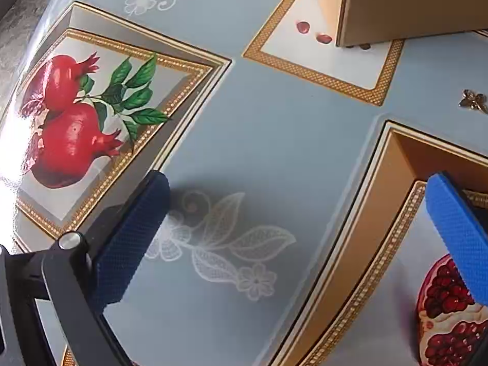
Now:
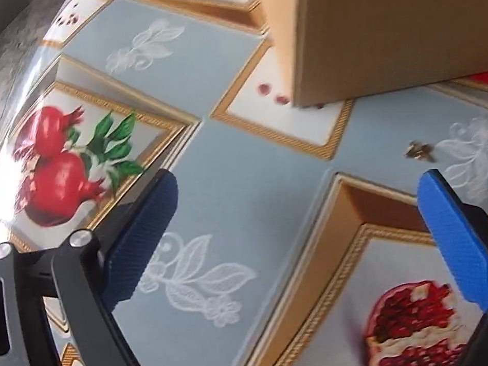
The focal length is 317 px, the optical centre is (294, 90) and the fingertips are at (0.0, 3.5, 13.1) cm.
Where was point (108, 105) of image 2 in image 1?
[126, 49]
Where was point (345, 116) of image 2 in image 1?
[393, 58]
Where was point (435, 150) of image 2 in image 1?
out of view
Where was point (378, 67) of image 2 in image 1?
[432, 3]
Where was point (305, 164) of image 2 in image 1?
[352, 110]
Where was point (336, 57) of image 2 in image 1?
out of view
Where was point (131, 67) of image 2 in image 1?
[152, 8]
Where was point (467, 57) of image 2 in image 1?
out of view
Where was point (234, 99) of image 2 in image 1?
[269, 37]
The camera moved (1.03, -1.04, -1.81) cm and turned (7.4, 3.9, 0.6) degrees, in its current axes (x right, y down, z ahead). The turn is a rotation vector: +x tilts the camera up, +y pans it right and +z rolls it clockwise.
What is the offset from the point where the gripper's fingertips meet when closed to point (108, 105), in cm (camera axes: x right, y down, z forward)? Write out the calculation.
Same point in image 1: (126, 49)
Lens distortion: too large to triangulate
Depth by eye ≈ 16.5 cm
Right of the camera ≈ -11.0 cm
Down from the camera ≈ 0.9 cm
Offset = (right, down, depth) - fingertips = (-11.0, 0.9, 16.5) - (0.0, 3.5, 13.1) = (-11.0, -2.6, 3.4) cm
Between the fingers? no
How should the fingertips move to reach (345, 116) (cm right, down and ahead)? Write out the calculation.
Same point in image 1: (393, 58)
Lens distortion: too large to triangulate
Depth by eye ≈ 16.8 cm
Right of the camera = (x - centre x) * depth / focal length = (345 - 294) * 16.8 / 317 = 2.7 cm
Down from the camera = (y - centre y) * depth / focal length = (116 - 90) * 16.8 / 317 = 1.4 cm
Offset = (right, down, depth) - fingertips = (2.7, 1.4, 16.8) - (0.0, 3.5, 13.1) = (2.7, -2.1, 3.7) cm
Between the fingers? no
